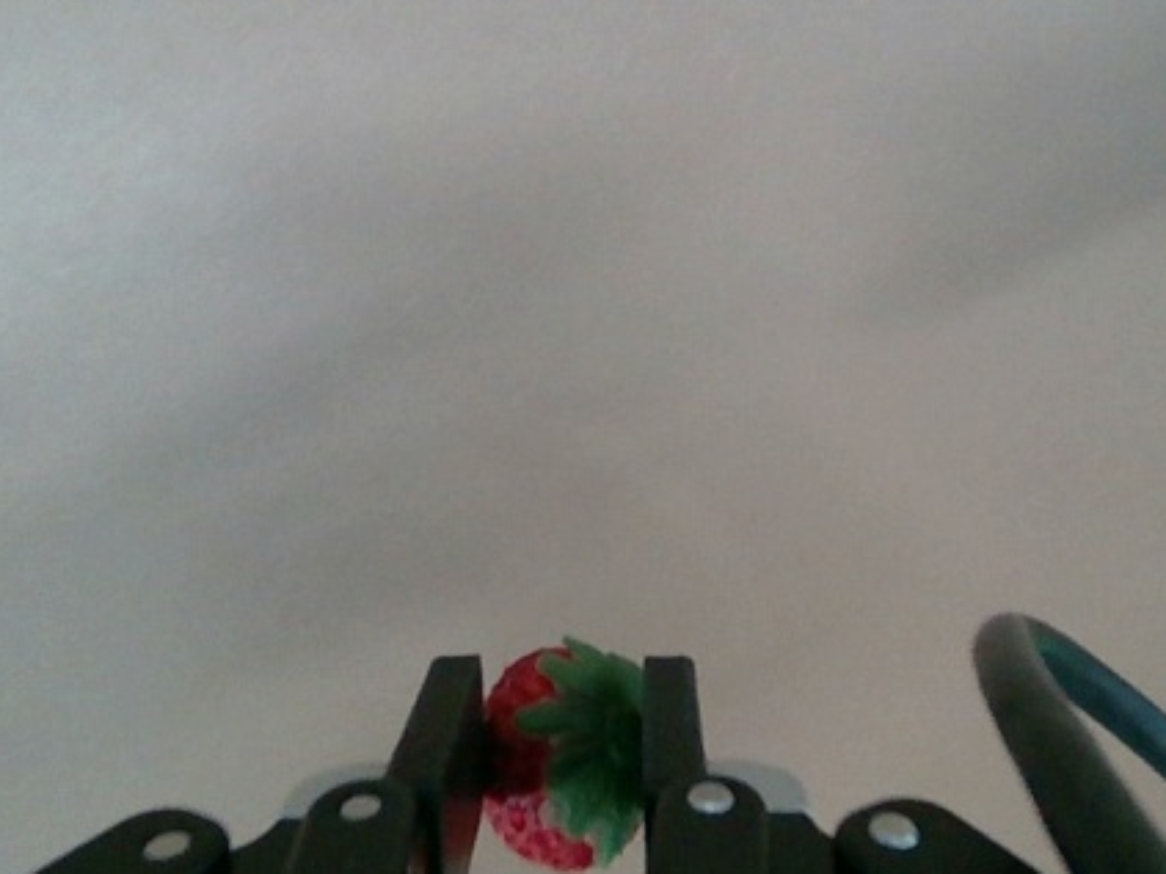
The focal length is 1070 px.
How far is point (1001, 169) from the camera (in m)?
0.311
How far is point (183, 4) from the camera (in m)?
0.301
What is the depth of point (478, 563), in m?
0.360
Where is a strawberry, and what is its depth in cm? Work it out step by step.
Pixel: (566, 707)
Edge pixels: (563, 646), (563, 869)
Apparent span = 869 - 646 = 223 px
Actual span ≈ 3.1 cm
Distance = focal length * actual span / apparent span = 1070 * 3.1 / 223 = 14.9 cm
